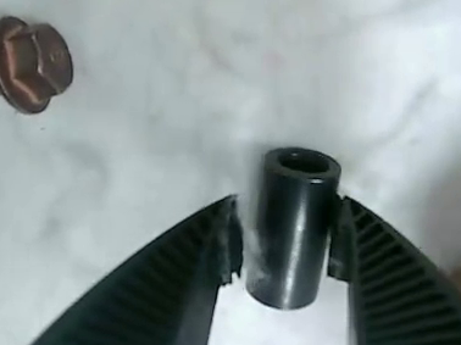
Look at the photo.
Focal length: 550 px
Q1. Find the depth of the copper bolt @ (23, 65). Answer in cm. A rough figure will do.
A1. 12 cm

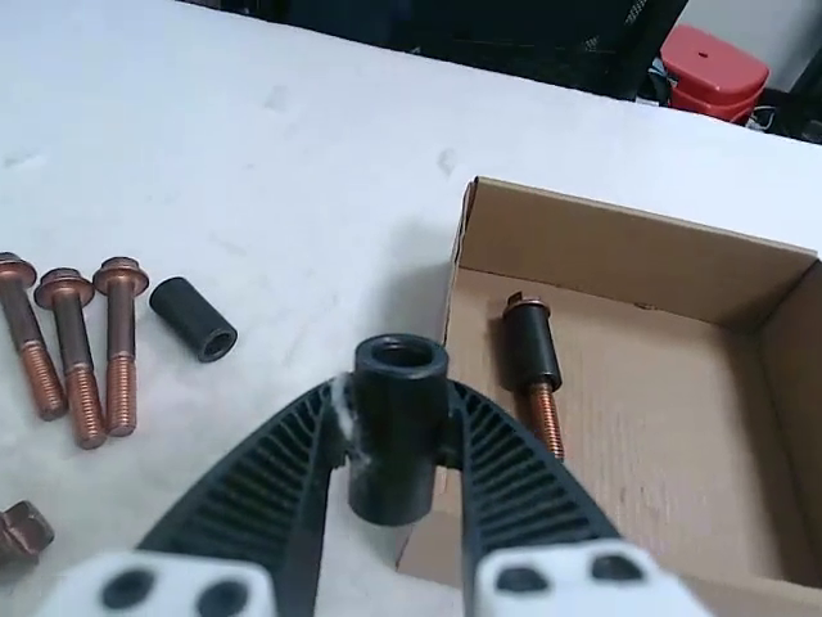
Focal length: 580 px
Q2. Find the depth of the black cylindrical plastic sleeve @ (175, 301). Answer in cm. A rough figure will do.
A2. 25 cm

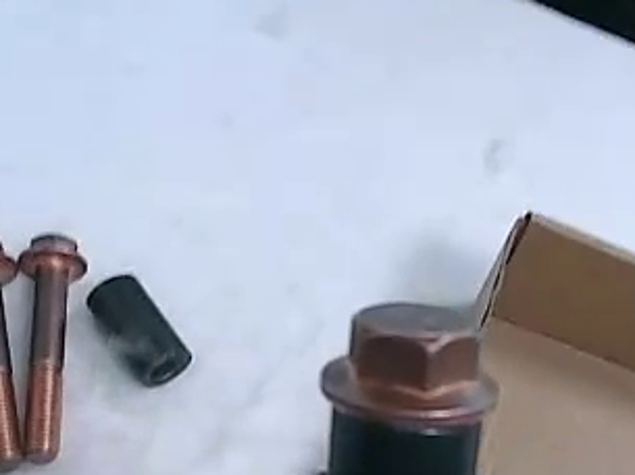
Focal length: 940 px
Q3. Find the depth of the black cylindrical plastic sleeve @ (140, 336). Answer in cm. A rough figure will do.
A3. 31 cm

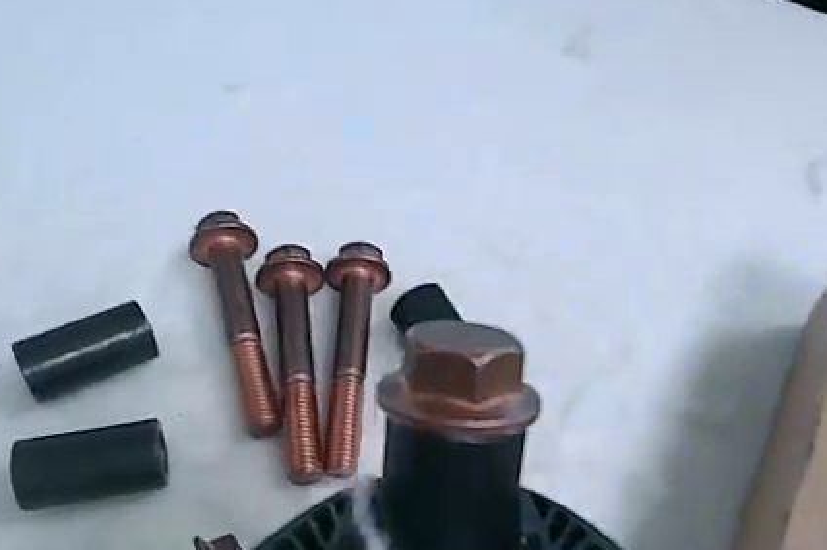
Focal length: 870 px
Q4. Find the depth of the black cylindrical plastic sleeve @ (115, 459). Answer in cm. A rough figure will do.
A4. 22 cm

